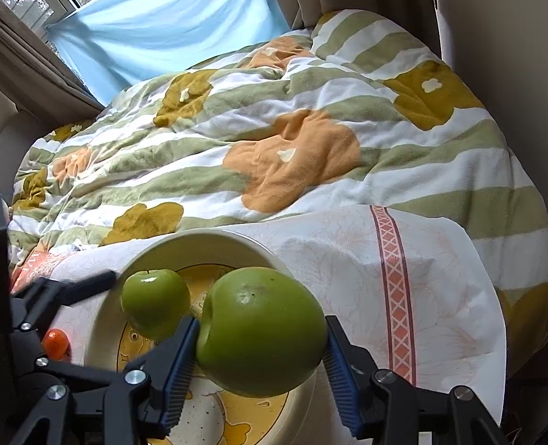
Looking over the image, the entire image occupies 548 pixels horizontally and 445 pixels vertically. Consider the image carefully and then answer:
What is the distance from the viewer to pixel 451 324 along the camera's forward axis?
140 mm

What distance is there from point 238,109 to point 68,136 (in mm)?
1111

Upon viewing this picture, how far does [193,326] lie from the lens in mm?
102

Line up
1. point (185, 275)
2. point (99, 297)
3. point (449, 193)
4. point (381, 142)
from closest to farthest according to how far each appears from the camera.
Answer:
point (185, 275) → point (99, 297) → point (449, 193) → point (381, 142)

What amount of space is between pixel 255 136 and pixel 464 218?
460mm

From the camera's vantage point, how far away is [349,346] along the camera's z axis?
90 mm

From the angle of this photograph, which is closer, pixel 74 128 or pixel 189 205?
pixel 189 205

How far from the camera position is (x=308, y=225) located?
235 mm

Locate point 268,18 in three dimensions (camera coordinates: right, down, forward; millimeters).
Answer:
(-8, -928, 1015)

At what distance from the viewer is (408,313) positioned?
6.27 inches

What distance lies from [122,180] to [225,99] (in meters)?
0.380

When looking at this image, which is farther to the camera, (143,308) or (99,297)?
(99,297)

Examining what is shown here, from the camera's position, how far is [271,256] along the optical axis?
0.179 meters

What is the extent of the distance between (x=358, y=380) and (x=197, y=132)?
0.717 meters

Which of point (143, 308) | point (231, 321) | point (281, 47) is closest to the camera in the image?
point (231, 321)

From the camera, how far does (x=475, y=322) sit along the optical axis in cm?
12.9

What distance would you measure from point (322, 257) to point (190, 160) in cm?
49.7

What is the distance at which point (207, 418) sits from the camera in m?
0.155

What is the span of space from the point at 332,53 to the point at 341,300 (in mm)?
806

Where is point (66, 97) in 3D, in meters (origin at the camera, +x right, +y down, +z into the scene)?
(-1.096, -0.720, 1.089)

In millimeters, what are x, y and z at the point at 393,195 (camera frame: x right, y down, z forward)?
(188, -46, 409)

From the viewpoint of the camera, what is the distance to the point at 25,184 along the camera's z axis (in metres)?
0.919

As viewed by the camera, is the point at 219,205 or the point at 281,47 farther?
the point at 281,47
